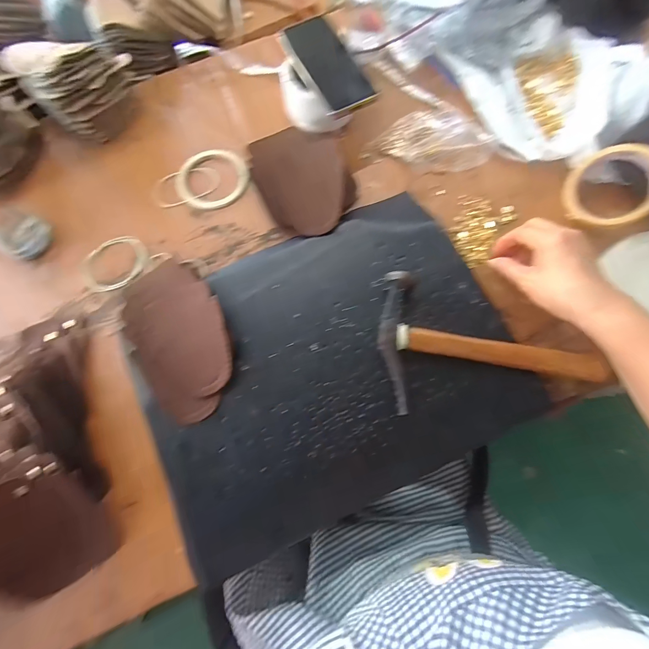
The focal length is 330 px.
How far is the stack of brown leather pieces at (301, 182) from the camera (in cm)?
43.8
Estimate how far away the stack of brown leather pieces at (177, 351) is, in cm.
37.8
